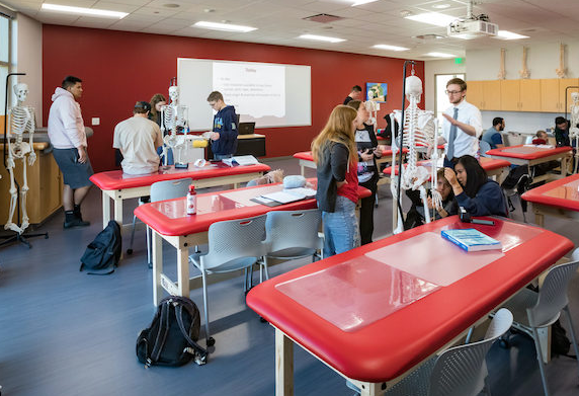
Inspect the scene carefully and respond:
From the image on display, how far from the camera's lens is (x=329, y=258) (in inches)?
84.9

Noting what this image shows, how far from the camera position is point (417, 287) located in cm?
181

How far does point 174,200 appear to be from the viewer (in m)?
3.46

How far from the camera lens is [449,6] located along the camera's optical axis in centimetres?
621

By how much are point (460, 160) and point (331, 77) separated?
922cm

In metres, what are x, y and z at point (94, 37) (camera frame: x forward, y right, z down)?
(8.26, -3.45, -2.83)

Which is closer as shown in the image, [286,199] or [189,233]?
[189,233]

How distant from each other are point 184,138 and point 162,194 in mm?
1284

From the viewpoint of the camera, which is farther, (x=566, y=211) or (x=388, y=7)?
(x=388, y=7)

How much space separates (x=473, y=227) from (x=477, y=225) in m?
0.04

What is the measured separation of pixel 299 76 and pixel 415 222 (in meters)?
7.71

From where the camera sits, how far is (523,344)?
9.05 ft

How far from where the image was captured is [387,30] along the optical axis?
835cm

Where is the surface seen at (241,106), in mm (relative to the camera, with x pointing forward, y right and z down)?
(10300, -1064, -2021)

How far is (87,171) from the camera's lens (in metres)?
5.46

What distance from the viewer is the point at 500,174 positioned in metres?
5.92

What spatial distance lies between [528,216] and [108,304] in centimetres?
520

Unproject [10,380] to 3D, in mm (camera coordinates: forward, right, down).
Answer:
(2443, -1459, 954)

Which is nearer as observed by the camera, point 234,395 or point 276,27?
point 234,395

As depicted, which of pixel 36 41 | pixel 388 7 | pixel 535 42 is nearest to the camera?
pixel 388 7

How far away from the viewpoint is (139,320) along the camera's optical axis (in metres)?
3.11

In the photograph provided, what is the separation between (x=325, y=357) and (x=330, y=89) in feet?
35.8

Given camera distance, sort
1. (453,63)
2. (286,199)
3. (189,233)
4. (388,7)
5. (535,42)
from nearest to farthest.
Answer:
(189,233) < (286,199) < (388,7) < (535,42) < (453,63)
